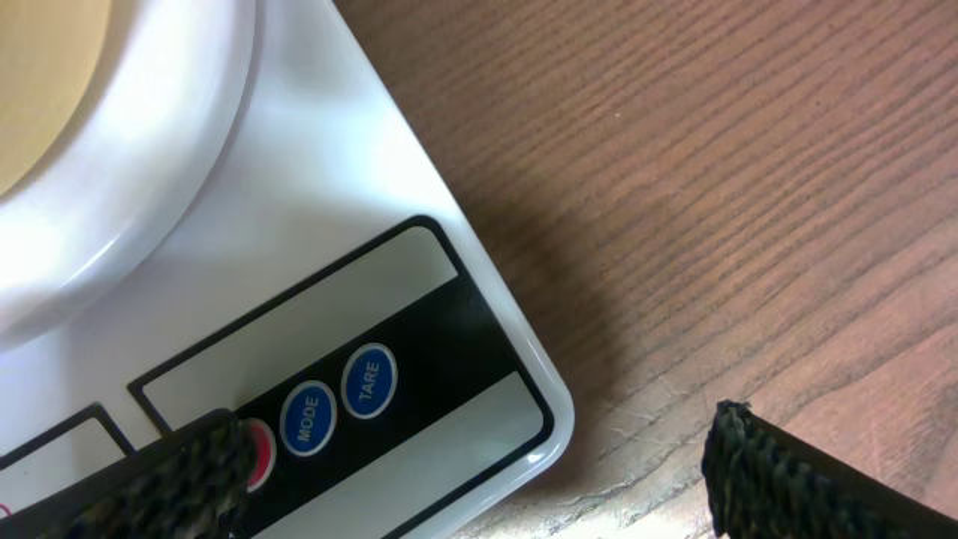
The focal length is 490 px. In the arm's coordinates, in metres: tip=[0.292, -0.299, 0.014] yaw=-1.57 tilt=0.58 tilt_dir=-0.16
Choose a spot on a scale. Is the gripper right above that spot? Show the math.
Scale: pixel (315, 313)
Spot straight below the gripper: (474, 433)
Gap right in the picture ~ -0.033 m
Gap up in the picture ~ 0.025 m
Picture right, in the arm's axes = (cos(yaw), sin(yaw)) = (cos(-1.57), sin(-1.57)) = (0.001, -1.000)
Picture up, in the arm's axes = (-sin(yaw), cos(yaw)) = (1.000, 0.001)
Move = gap right * picture right + gap up * picture up = -0.033 * (0.001, -1.000) + 0.025 * (1.000, 0.001) = (0.025, 0.033) m
Target = tip + move = (0.292, -0.299) + (0.025, 0.033) = (0.317, -0.266) m
Distance to move = sqrt(0.025**2 + 0.033**2) = 0.041 m
Lined up (within 0.02 m)? 0.041 >= 0.02, so no
